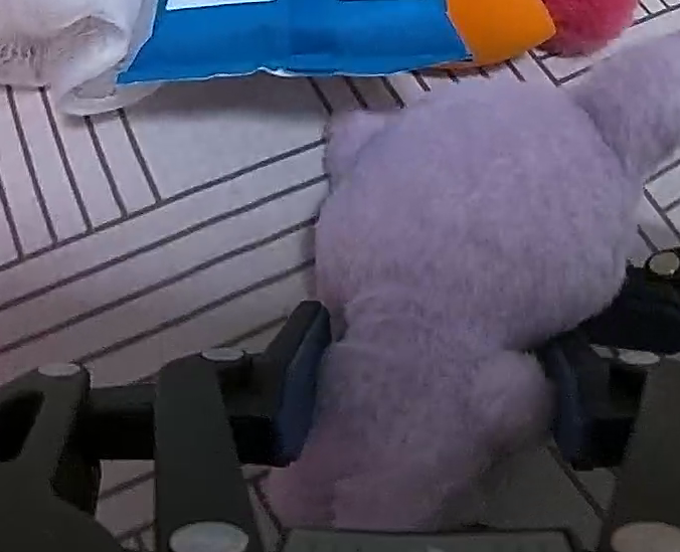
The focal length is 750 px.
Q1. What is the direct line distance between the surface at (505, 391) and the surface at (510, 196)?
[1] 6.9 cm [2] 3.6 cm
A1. 2

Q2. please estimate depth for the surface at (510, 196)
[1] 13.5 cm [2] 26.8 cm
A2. 1

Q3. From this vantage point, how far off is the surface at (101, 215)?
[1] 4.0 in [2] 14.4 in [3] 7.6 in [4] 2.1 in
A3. 3

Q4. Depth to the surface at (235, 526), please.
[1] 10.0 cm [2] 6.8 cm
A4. 2

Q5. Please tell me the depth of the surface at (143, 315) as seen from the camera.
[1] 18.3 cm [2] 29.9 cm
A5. 1

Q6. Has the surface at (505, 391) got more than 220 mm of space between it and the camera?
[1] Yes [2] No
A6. 2

